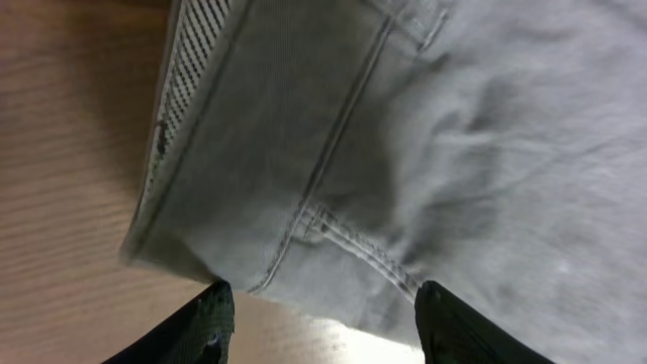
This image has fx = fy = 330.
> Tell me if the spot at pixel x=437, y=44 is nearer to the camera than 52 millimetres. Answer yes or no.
no
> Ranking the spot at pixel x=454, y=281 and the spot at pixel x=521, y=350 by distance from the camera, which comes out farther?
The spot at pixel x=454, y=281 is farther.
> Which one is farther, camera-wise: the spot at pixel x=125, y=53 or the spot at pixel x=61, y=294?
My answer is the spot at pixel x=61, y=294.
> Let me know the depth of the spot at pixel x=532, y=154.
I'd say 120 millimetres.
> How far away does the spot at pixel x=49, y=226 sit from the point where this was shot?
It's roughly 105 millimetres from the lens.
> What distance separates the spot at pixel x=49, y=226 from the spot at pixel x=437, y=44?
Around 136 millimetres, point to point.
